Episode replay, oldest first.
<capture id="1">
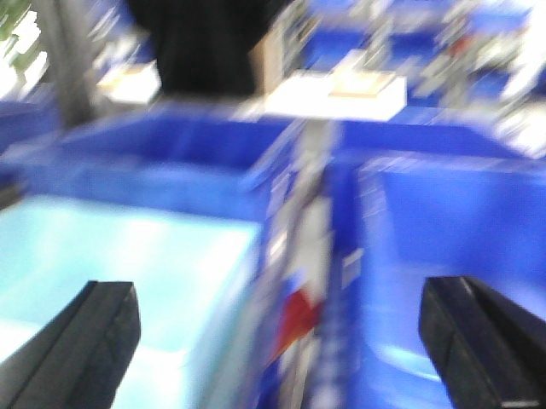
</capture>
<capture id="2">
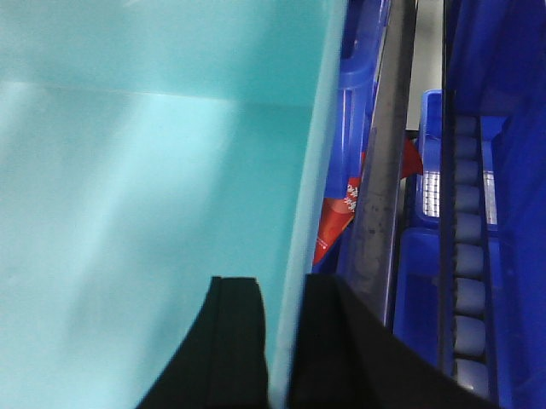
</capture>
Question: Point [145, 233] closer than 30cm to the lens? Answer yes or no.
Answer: yes

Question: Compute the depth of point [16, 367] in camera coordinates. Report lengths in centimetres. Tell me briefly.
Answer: Looks like 20.7cm.

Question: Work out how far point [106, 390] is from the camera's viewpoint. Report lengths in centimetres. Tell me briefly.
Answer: The camera is 20.8cm from point [106, 390].

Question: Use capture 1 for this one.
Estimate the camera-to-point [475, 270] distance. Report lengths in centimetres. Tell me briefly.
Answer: That's 60.7cm.

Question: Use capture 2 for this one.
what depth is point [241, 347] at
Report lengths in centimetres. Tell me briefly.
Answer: Looks like 8.3cm.

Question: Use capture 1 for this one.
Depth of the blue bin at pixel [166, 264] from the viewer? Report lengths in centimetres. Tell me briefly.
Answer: That's 52.1cm.

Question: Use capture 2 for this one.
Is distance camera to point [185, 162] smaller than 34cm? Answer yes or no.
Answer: yes

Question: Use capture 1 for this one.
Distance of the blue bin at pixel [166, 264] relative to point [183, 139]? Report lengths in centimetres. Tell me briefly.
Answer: I get 40.2cm.

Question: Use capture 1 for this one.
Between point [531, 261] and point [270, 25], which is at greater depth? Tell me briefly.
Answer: Point [270, 25] lies farther out.

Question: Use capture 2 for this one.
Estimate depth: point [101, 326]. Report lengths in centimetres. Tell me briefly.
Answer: 21.5cm or so.

